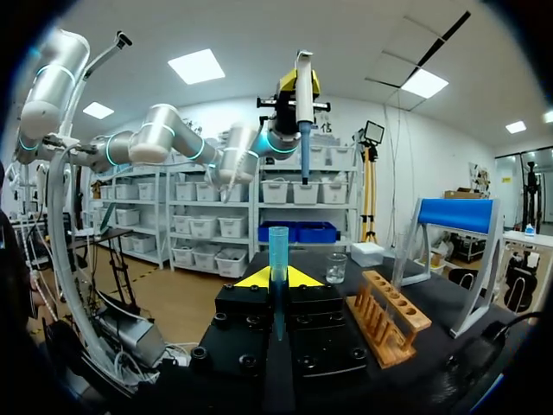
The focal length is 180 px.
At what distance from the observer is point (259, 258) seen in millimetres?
758

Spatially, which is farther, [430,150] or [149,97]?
[430,150]

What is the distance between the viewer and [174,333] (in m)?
0.938

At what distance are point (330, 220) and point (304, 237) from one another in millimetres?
735

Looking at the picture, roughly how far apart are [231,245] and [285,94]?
2334 mm

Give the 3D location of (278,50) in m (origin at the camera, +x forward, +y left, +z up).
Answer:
(1.515, 0.017, 1.684)

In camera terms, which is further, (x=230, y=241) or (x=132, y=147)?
(x=230, y=241)

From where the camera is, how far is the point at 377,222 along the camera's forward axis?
2.416 metres

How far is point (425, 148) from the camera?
7.786 ft

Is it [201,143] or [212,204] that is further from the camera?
[212,204]

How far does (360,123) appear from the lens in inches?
95.96

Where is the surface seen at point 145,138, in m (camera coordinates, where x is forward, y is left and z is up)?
(0.391, 0.382, 0.179)

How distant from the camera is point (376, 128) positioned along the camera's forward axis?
1.628m

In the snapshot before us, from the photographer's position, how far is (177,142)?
53.6cm

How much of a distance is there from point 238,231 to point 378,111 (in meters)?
2.793

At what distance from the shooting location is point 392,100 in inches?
87.63

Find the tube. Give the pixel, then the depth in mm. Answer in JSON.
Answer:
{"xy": [277, 251], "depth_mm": 100}

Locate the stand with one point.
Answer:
(456, 216)

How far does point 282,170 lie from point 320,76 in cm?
142.1
